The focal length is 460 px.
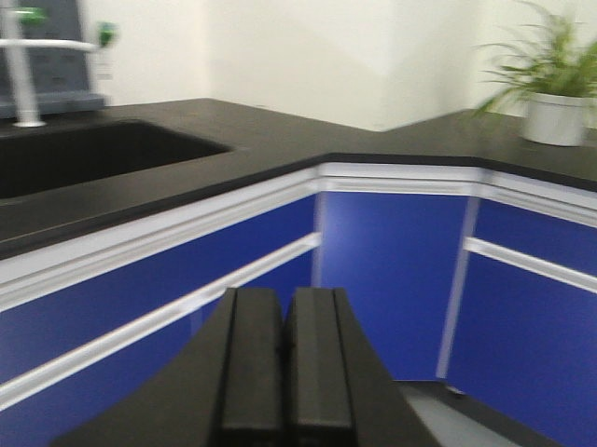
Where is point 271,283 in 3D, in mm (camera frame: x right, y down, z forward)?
(-33, 171, 975)

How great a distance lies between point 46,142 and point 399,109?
0.906 m

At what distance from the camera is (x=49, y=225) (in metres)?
0.591

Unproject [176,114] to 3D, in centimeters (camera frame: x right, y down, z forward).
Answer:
(-31.7, -25.5, 132.5)

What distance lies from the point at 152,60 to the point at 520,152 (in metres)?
1.089

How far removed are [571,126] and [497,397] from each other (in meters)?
0.721

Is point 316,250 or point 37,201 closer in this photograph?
point 37,201

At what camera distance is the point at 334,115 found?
4.337 feet

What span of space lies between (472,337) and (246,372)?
1.255 m

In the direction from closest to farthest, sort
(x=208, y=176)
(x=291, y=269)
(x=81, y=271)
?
1. (x=81, y=271)
2. (x=208, y=176)
3. (x=291, y=269)

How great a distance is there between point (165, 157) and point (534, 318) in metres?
0.967

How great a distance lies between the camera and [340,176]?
1.057 meters

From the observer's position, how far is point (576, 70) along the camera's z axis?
117.6cm

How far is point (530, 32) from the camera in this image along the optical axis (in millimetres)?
1527

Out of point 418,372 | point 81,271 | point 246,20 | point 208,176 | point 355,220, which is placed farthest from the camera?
point 246,20

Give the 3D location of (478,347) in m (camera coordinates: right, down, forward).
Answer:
(0.491, 0.373, 1.194)

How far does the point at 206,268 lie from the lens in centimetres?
82.0

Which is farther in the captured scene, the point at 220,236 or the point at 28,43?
the point at 28,43

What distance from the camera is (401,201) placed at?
1093 millimetres

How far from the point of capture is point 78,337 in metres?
0.661

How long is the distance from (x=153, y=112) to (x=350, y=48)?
0.583m

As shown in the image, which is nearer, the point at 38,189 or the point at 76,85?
the point at 38,189

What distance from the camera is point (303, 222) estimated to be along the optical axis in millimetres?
1020
